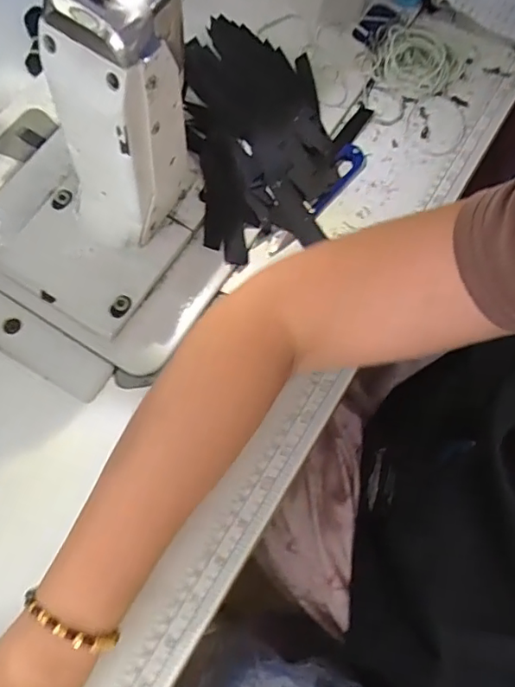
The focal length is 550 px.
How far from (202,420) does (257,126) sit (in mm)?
239

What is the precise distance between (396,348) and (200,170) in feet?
0.713

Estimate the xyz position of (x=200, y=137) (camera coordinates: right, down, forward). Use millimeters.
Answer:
(-45, -160, 425)

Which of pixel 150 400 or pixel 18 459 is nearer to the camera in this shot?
pixel 150 400

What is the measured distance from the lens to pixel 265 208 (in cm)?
41.7

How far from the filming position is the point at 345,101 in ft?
1.497

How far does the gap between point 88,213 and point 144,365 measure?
11.9 centimetres

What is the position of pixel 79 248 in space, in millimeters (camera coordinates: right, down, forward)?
(-127, -68, 391)

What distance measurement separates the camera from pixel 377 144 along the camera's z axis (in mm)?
445

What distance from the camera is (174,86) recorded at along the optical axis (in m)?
0.308

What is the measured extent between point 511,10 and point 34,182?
42.5 centimetres

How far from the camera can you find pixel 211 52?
1.501 ft

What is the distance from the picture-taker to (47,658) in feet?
0.894

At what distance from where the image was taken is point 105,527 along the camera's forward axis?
0.294m

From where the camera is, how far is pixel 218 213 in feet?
1.352

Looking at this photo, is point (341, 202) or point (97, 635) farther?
point (341, 202)

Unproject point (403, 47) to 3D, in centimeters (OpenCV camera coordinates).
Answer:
(12.4, -25.3, 46.7)

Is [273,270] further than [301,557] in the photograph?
No

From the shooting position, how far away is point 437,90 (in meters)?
0.460

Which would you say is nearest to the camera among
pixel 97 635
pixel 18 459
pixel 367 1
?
pixel 97 635

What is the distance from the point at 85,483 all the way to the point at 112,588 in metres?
0.079

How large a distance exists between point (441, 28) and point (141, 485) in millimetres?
462

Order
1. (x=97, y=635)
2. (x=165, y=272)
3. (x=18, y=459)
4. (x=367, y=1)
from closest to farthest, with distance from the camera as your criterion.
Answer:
(x=97, y=635), (x=18, y=459), (x=165, y=272), (x=367, y=1)
